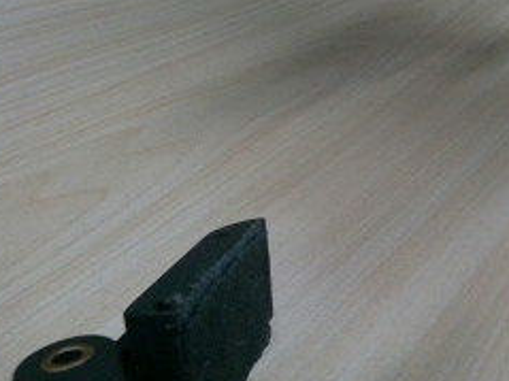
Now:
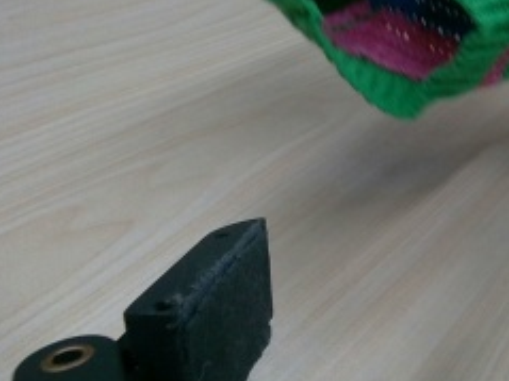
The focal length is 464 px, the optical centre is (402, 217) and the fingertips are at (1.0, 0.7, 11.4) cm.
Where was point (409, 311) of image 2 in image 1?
[405, 287]
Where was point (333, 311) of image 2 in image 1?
[324, 287]
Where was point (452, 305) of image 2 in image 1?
[450, 280]
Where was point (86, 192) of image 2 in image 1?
[56, 157]
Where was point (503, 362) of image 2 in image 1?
[503, 341]
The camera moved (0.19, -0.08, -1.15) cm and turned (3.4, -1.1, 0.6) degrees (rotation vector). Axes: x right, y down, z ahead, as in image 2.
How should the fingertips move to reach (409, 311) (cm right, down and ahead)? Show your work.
Same point in image 1: (405, 287)
Lens distortion: small
Corrected for the turn = (405, 287) rotated by (-3.4, 1.1, -0.6) degrees = (415, 315)
Shift in x = 415 - 409 = 6 px, too small to triangulate
Depth ≈ 18.7 cm
Right of the camera = (x - centre x) × depth / focal length = (409 - 402) × 18.7 / 464 = 0.3 cm
Down from the camera = (y - centre y) × depth / focal length = (311 - 217) × 18.7 / 464 = 3.8 cm
From the fingertips = (right, down, depth) - fingertips = (0.3, 3.8, 18.7) - (1.0, 0.7, 11.4) = (-0.7, 3.1, 7.3) cm
Is that point where the fingertips would close? no
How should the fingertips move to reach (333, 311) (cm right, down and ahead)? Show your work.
Same point in image 1: (324, 287)
Lens distortion: small
Corrected for the turn = (324, 287) rotated by (-3.4, 1.1, -0.6) degrees = (333, 316)
Shift in y = 316 - 311 = 5 px, too small to triangulate
Depth ≈ 18.1 cm
Right of the camera = (x - centre x) × depth / focal length = (333 - 402) × 18.1 / 464 = -2.7 cm
Down from the camera = (y - centre y) × depth / focal length = (311 - 217) × 18.1 / 464 = 3.7 cm
From the fingertips = (right, down, depth) - fingertips = (-2.7, 3.7, 18.1) - (1.0, 0.7, 11.4) = (-3.7, 3.0, 6.7) cm
Is that point where the fingertips would close? no
